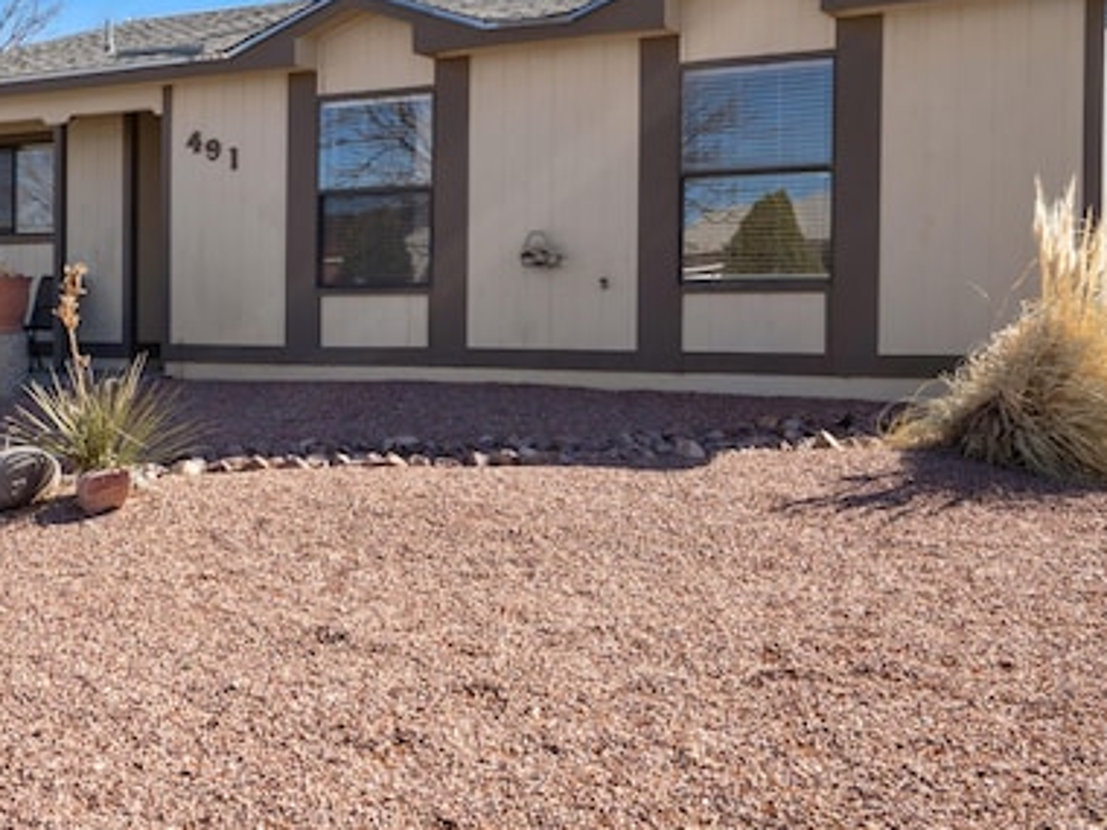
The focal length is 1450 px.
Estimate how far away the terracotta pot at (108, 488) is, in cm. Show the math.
Endpoints: (75, 489), (133, 489)
Real span ≈ 20.2 cm
Span in pixels = 133 - 75 = 58 px
Depth = focal length * real span / span in pixels = 1450 * 20.2 / 58 = 505.0 cm
